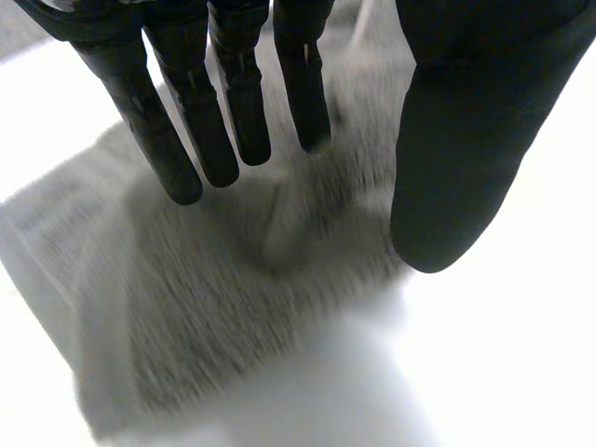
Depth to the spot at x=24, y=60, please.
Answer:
54.1 cm.
